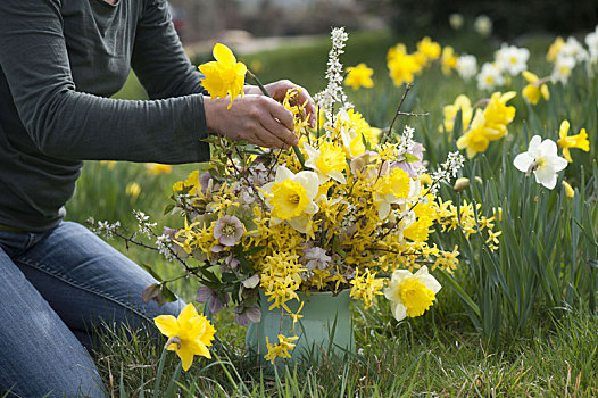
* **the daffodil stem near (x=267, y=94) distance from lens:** 156 cm
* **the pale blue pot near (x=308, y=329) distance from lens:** 162 cm
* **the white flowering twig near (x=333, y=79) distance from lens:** 158 cm
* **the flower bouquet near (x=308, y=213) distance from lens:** 151 cm
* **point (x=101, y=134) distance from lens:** 153 cm
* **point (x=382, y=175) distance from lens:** 155 cm
